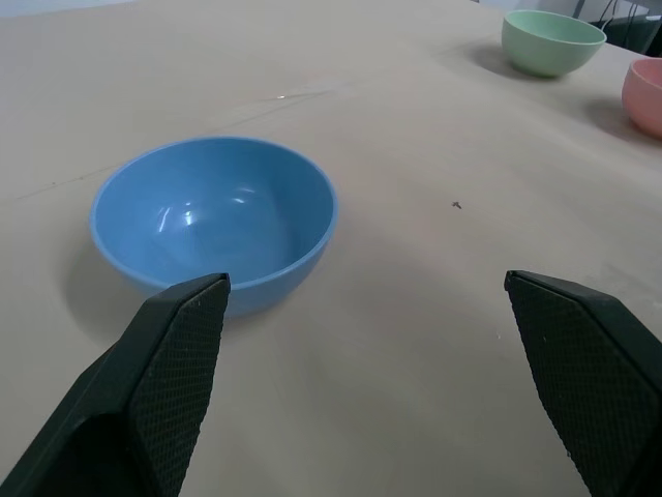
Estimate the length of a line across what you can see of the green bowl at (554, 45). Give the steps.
Physical size: about 11.0 cm
Endpoints: (502, 38), (595, 51)
Apparent size = sqrt((595 - 502)^2 + (51 - 38)^2) = 94 px
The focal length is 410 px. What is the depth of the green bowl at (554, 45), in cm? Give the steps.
Depth = focal length * physical size / apparent size = 410 * 11.0 / 94 = 48.0 cm
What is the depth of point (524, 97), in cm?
48.4
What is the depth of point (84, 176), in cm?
31.5
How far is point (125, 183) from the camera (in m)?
0.24
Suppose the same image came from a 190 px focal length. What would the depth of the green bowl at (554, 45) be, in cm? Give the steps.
Depth = focal length * physical size / apparent size = 190 * 11.0 / 94 = 22.2 cm
